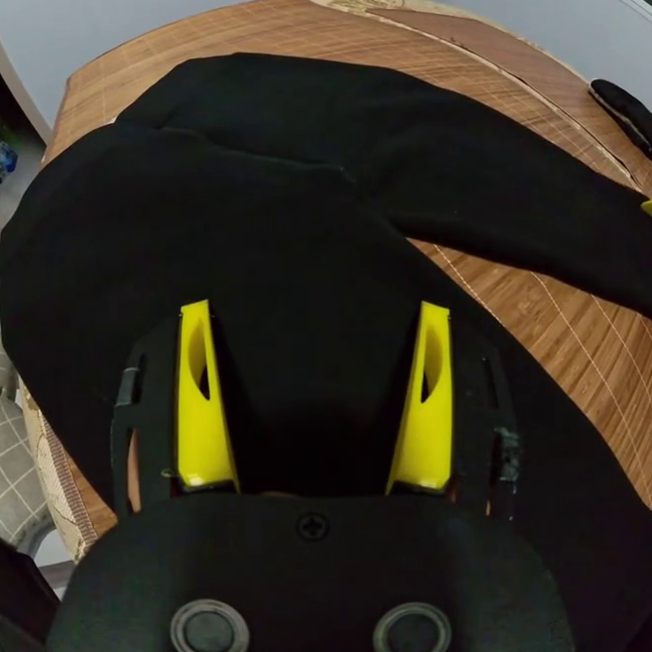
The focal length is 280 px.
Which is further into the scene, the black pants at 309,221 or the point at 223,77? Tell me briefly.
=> The point at 223,77, it's more distant.
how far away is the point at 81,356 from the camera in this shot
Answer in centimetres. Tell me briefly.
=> Estimated at 15.4 centimetres.
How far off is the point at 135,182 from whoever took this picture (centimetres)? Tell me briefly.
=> Close to 19.7 centimetres.
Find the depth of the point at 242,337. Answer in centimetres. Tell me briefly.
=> I'd say 16.9 centimetres.
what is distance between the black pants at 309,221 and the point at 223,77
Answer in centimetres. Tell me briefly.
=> Somewhere around 29.4 centimetres.
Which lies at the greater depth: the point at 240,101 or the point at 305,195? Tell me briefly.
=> The point at 240,101 is the farther one.
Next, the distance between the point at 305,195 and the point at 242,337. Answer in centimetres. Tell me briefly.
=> Close to 11.9 centimetres.
